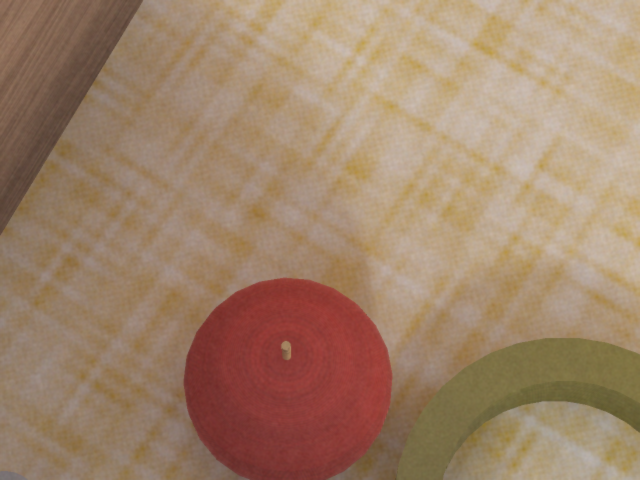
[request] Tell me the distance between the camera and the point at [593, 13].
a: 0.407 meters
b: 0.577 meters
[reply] b: 0.577 meters
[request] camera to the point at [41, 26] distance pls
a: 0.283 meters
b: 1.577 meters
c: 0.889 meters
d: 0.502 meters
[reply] d: 0.502 meters
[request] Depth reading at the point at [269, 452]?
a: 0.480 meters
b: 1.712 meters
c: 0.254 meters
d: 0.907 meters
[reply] a: 0.480 meters
